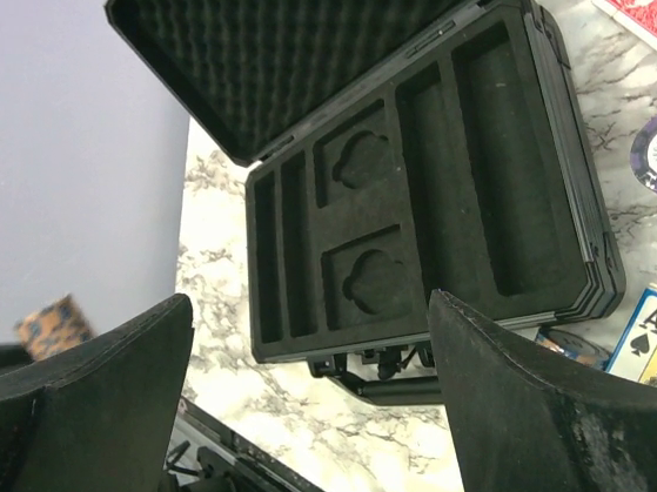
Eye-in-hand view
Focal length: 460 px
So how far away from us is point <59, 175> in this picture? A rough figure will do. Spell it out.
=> six hundred ninety-two millimetres
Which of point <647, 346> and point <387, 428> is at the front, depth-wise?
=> point <647, 346>
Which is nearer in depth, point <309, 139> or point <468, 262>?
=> point <468, 262>
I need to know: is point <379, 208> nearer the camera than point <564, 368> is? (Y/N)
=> N
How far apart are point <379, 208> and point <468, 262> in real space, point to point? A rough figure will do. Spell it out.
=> eighty millimetres
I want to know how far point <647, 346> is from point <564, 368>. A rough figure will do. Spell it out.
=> two hundred eight millimetres
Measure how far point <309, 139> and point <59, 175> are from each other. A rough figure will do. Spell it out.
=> four hundred sixty-seven millimetres
